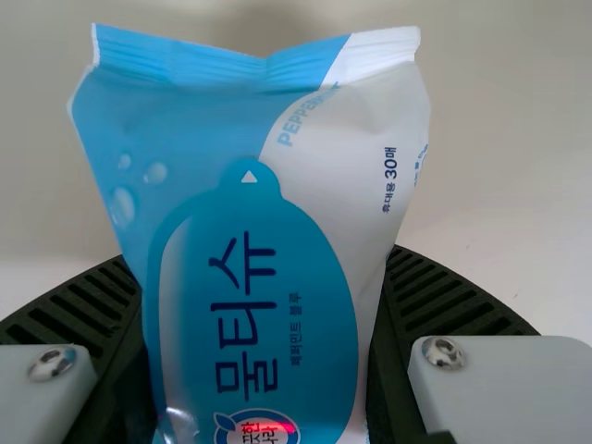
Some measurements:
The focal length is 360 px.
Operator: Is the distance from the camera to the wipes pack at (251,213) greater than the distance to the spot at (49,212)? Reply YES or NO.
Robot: NO
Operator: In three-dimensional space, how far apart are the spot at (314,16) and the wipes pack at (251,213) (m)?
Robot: 0.094 meters
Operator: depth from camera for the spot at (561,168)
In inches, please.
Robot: 6.2 inches
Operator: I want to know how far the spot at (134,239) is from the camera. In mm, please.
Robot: 78 millimeters
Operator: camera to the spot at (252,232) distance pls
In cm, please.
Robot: 7.6 centimeters
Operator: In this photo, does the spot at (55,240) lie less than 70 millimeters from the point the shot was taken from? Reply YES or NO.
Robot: NO
